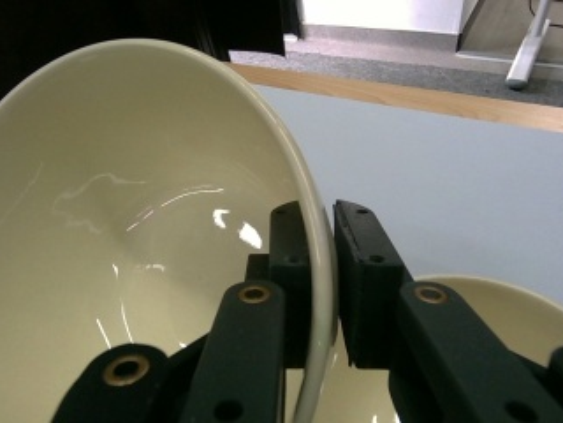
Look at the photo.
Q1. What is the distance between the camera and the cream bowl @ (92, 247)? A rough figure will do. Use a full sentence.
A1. From where the picture was taken, the cream bowl @ (92, 247) is about 18 cm away.

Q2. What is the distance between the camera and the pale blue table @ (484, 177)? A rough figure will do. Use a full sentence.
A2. From where the picture was taken, the pale blue table @ (484, 177) is about 31 cm away.

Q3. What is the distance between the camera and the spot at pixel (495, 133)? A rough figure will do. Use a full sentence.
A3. From where the picture was taken, the spot at pixel (495, 133) is about 34 cm away.

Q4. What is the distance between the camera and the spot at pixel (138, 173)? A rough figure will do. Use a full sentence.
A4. From where the picture was taken, the spot at pixel (138, 173) is about 18 cm away.

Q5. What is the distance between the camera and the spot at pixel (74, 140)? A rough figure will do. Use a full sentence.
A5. From where the picture was taken, the spot at pixel (74, 140) is about 17 cm away.

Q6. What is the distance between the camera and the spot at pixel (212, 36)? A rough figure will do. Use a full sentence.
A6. From where the picture was taken, the spot at pixel (212, 36) is about 158 cm away.

